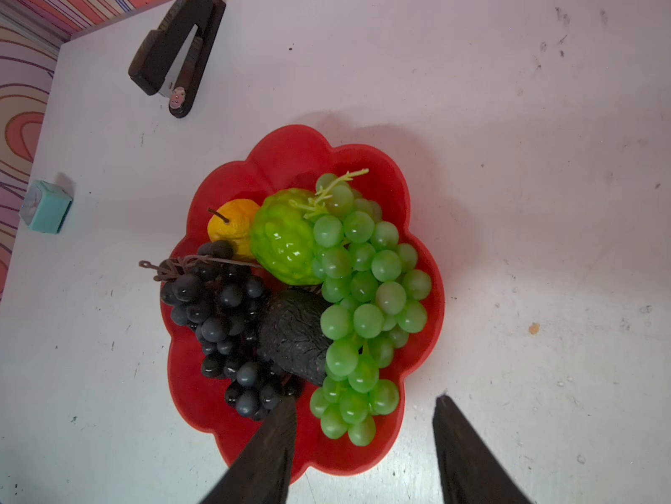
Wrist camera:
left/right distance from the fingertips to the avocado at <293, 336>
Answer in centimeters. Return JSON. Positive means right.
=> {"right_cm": -4.9}
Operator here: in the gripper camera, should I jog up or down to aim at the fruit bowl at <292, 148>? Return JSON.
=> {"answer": "up"}
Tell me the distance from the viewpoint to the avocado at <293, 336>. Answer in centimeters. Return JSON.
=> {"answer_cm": 20.2}
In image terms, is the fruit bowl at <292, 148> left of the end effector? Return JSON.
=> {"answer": true}
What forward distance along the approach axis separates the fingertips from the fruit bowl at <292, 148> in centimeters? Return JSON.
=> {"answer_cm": 19.3}
